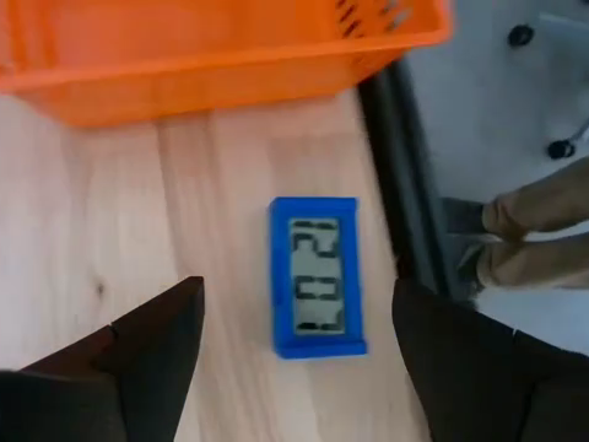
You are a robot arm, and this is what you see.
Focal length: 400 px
the orange tray z distance from camera: 5 inches
depth to the blue clock: 6 inches
